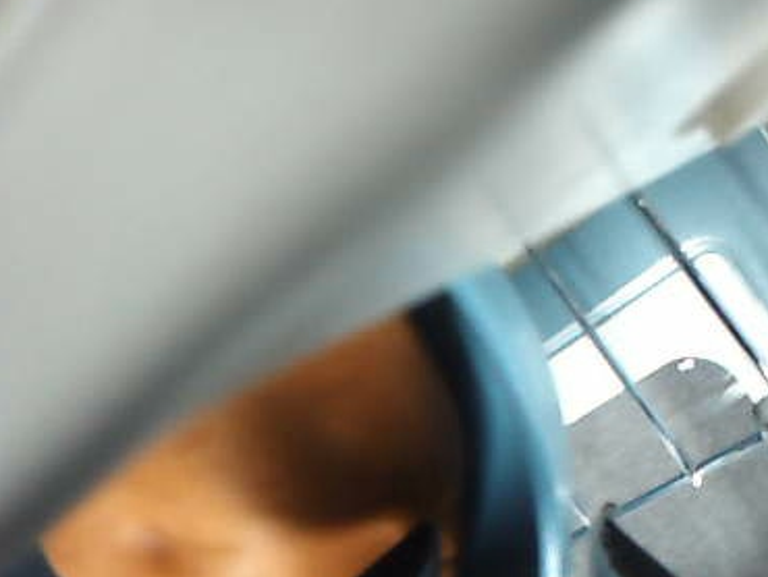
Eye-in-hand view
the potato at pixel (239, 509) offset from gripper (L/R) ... Left 41 mm.
